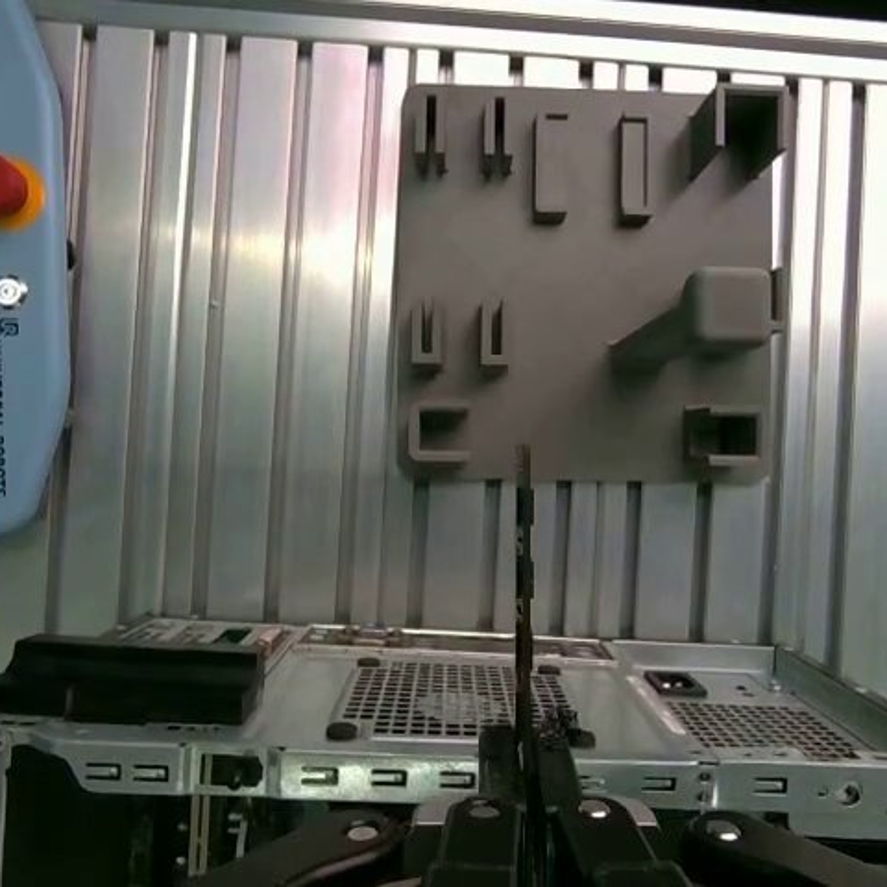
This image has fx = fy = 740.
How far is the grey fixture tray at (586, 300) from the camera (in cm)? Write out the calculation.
Physical size ≈ 21.4 cm
Edge pixels: (588, 479), (594, 93)
Size in pixels = √((594 − 588)² + (479 − 93)²) = 386 px
Depth = focal length × physical size / size in pixels = 740 × 21.4 / 386 = 41.0 cm
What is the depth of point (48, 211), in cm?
36.6
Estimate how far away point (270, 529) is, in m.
0.40
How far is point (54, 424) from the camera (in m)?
0.37
